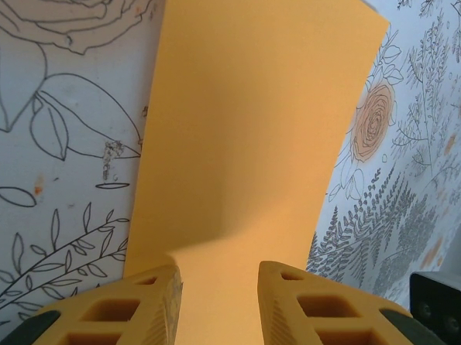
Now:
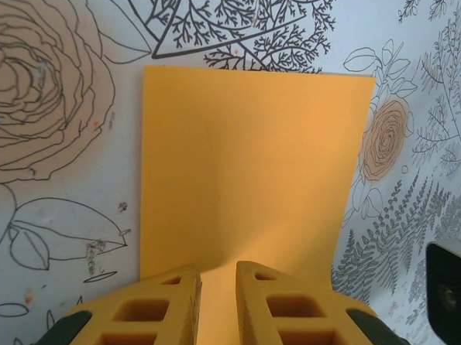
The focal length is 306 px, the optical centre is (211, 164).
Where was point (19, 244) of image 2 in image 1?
[41, 121]
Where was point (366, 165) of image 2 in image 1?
[356, 142]
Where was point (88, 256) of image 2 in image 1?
[105, 157]
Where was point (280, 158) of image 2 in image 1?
[291, 108]
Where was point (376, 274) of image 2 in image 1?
[350, 261]
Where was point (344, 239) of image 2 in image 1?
[329, 214]
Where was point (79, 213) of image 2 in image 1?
[105, 104]
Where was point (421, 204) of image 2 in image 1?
[392, 199]
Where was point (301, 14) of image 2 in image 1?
out of view
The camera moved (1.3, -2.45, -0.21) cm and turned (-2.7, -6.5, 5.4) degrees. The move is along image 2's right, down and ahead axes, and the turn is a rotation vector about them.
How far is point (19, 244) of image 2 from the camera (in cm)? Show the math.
In image 1: (41, 121)
Lens distortion: small
Without the rotation = (41, 121) rotated by (2.7, 6.5, -5.4) degrees = (79, 123)
Shift in y = 123 - 244 = -121 px
Pixels from centre = 123 - 164 = -41 px
Depth = (focal length × move down - pixels from centre × move ahead) / shift = (306 × (-2.45) - (-41) × (-0.21)) / (-121) = (-749.7 - 8.61) / (-121) = -758.31 / (-121) = 6.3 cm
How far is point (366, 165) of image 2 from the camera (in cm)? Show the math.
In image 1: (356, 142)
Lens distortion: small
Without the rotation = (356, 142) rotated by (2.7, 6.5, -5.4) degrees = (398, 109)
Shift in y = 109 - 165 = -56 px
Pixels from centre = 109 - 164 = -55 px
Depth = (focal length × move down - pixels from centre × move ahead) / shift = (306 × (-2.45) - (-55) × (-0.21)) / (-56) = (-749.7 - 11.55) / (-56) = -761.25 / (-56) = 13.6 cm
